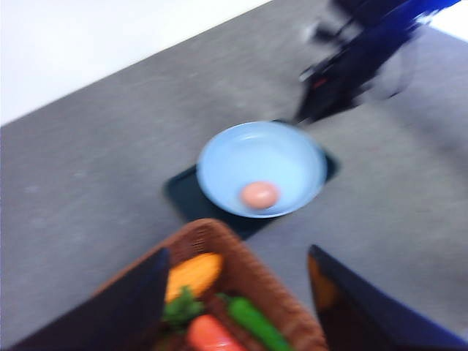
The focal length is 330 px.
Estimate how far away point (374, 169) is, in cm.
58.2
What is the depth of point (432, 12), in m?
0.405
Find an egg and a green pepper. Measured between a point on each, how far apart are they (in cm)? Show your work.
Egg: at (259, 195), depth: about 52.5 cm
Green pepper: at (241, 310), depth: about 39.7 cm
Difference in the image plane: about 13.2 cm
Depth difference = 52.5 - 39.7 = 12.8 cm
Distance = sqrt(difference in the image plane^2 + depth difference^2) = sqrt(13.2^2 + 12.8^2) = 18.4 cm
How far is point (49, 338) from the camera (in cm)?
7.0
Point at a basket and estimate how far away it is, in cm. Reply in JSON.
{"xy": [244, 276], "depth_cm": 42.7}
